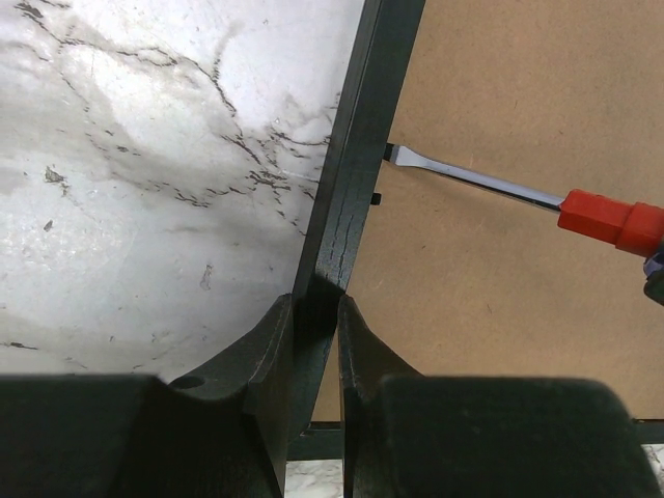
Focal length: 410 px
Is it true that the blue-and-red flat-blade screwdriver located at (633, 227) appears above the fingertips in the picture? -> Yes
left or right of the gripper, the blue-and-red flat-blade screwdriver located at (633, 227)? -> Right
